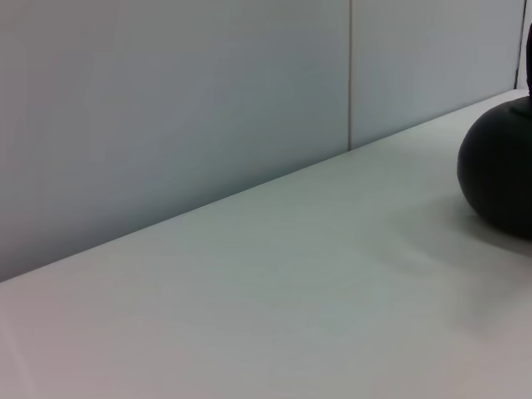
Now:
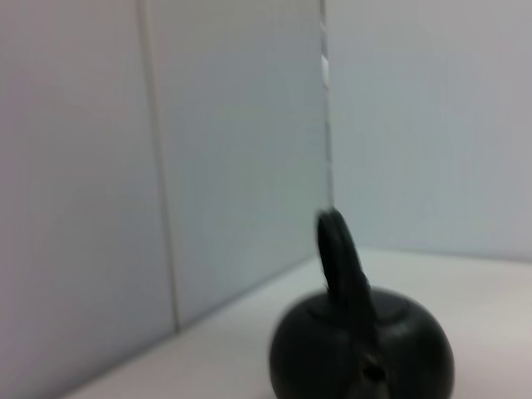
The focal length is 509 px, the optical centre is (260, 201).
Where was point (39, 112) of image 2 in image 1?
out of view
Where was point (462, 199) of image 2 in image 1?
out of view
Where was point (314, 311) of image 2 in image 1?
[520, 111]
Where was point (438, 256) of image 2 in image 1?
out of view
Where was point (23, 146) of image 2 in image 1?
out of view
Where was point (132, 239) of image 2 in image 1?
[318, 53]
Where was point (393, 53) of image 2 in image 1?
out of view
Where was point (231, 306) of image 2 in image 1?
[403, 132]
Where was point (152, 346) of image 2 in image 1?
[330, 159]
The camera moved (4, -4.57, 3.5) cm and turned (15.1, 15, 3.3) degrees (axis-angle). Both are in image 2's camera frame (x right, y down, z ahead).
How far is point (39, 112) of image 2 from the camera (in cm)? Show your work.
In image 1: out of view, so can't triangulate
Estimated depth ≈ 41.6 cm
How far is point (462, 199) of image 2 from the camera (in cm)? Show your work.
In image 1: out of view, so can't triangulate
Estimated depth ≈ 74.7 cm
